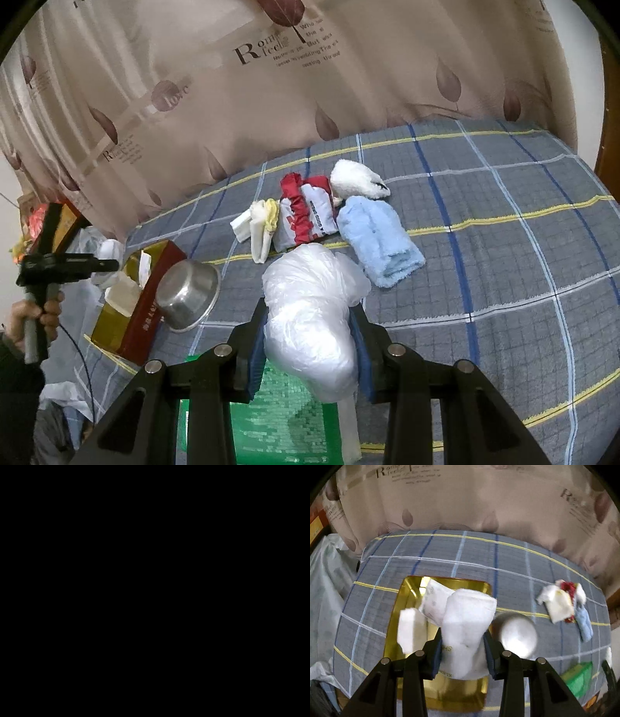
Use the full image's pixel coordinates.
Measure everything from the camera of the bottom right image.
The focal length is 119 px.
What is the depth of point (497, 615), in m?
0.242
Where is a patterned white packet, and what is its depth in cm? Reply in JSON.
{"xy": [434, 602], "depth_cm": 20.5}
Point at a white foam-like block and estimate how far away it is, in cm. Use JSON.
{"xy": [410, 629], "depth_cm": 15.6}
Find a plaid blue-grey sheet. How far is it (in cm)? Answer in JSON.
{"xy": [445, 558], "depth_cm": 30.2}
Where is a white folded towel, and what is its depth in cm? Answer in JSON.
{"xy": [467, 625], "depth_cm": 9.4}
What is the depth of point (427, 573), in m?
0.279
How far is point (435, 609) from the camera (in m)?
0.201
